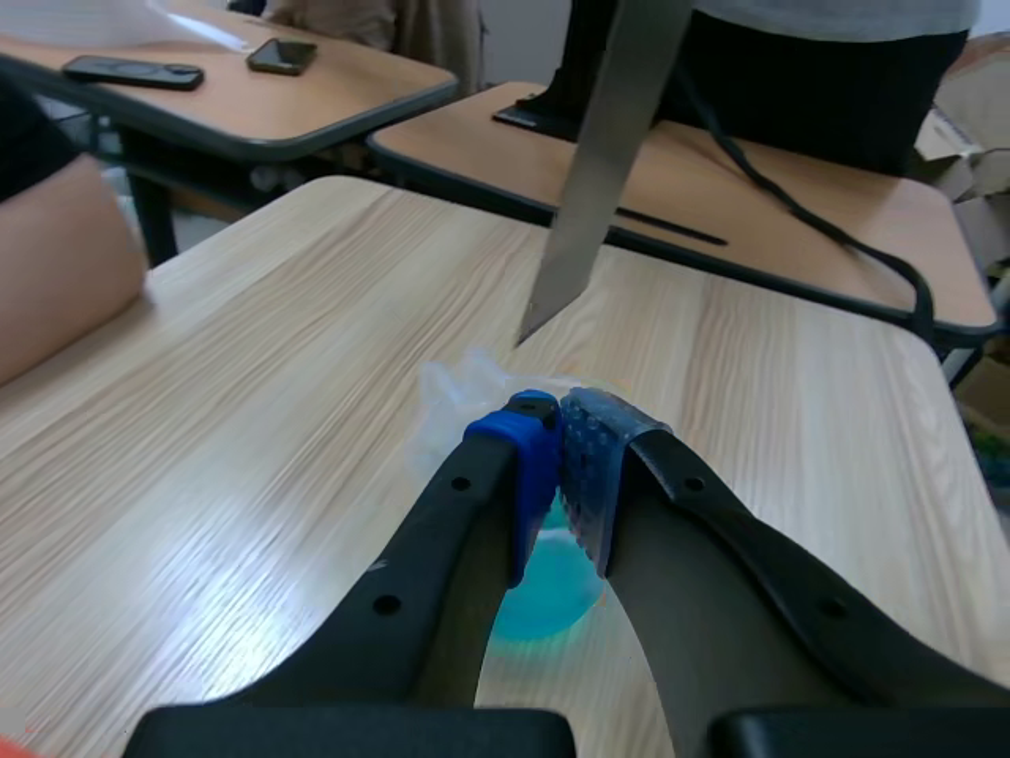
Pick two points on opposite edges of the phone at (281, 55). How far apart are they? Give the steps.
Physical size ~ 8.7 cm
Edges: (252, 52), (312, 60)
Apparent size = sqrt((312 - 252)**2 + (60 - 52)**2) = 61 px
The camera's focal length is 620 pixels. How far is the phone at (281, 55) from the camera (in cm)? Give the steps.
Distance = focal length * physical size / apparent size = 620 * 8.7 / 61 = 88.4 cm
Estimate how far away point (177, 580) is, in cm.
28.3
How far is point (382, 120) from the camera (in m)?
0.858
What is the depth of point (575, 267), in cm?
20.3
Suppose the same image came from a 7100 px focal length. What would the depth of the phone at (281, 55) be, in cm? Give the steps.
Distance = focal length * physical size / apparent size = 7100 * 8.7 / 61 = 1012.6 cm
